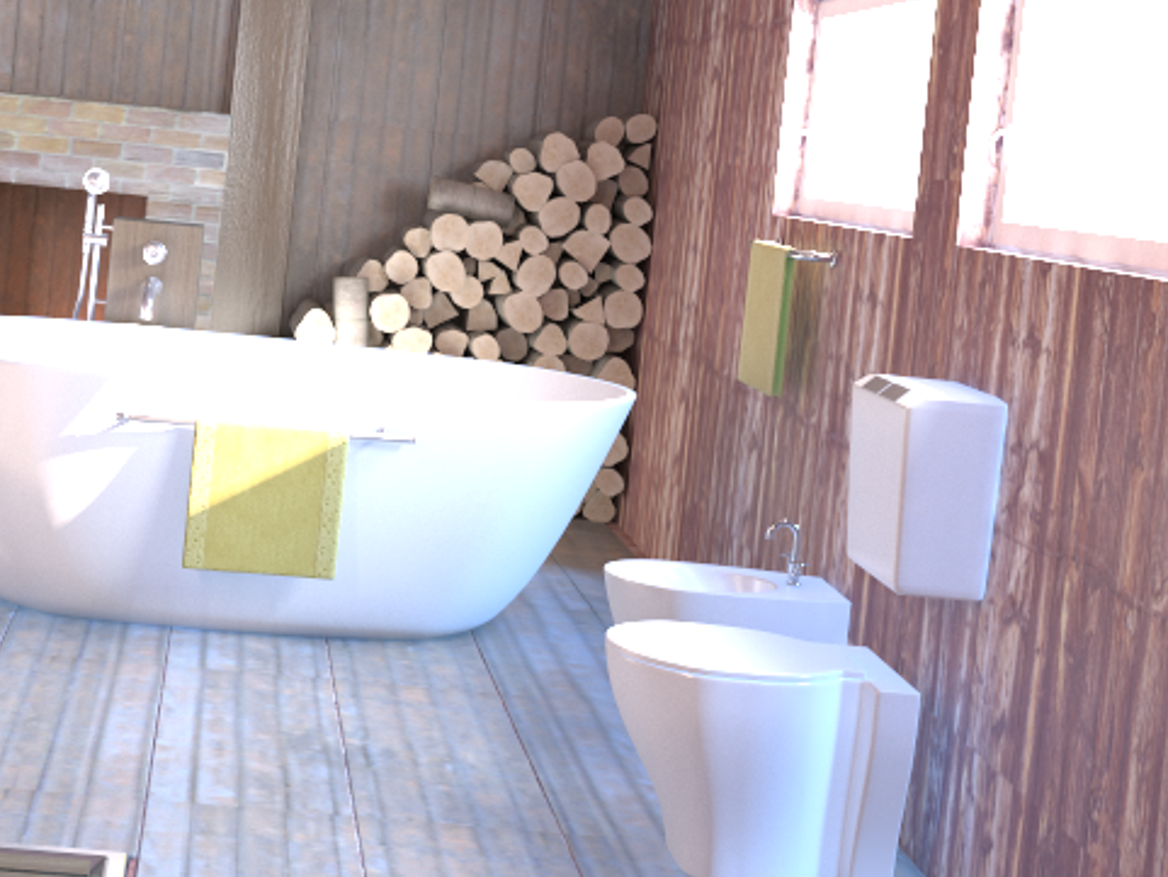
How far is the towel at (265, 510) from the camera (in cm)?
514.7
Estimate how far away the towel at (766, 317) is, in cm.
530.9
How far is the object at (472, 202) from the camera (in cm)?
752.4
